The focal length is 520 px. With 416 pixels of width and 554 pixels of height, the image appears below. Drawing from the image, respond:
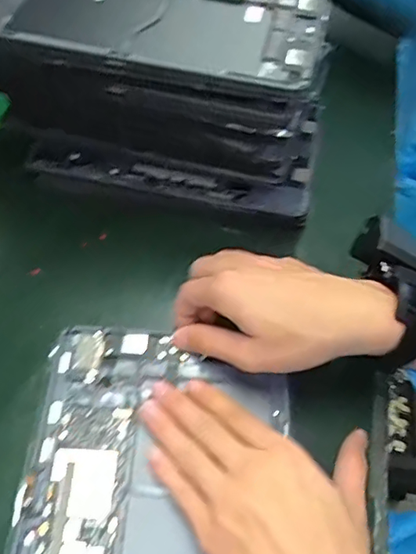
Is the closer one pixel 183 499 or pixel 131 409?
pixel 183 499

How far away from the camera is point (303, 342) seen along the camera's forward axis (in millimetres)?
320

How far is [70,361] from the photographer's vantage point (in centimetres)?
37.7

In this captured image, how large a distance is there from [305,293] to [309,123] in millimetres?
246

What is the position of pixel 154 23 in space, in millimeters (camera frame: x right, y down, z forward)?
(-38, -183, 381)

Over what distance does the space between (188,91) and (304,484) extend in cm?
26.3

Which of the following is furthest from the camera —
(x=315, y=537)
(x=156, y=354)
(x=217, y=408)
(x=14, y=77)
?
(x=14, y=77)

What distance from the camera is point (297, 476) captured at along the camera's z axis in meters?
0.29

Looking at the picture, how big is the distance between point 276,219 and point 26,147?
229 millimetres

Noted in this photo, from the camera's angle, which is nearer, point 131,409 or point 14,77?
point 131,409

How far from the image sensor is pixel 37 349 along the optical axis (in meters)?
0.40

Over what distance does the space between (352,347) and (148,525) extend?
0.17 m

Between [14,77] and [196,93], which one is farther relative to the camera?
[14,77]

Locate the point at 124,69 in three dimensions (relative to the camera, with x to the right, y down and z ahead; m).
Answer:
(-0.056, -0.139, 0.352)

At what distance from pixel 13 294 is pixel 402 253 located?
0.29 metres

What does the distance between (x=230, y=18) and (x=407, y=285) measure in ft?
0.77

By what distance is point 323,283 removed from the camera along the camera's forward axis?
0.34m

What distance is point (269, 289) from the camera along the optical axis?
336mm

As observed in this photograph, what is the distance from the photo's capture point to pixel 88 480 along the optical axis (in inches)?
13.13

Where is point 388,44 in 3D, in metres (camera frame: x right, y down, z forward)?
(0.202, -0.260, 0.585)

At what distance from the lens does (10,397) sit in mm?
376

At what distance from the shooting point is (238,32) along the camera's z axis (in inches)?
15.04

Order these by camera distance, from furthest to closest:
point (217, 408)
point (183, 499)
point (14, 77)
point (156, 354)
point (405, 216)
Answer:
point (405, 216) → point (14, 77) → point (156, 354) → point (217, 408) → point (183, 499)
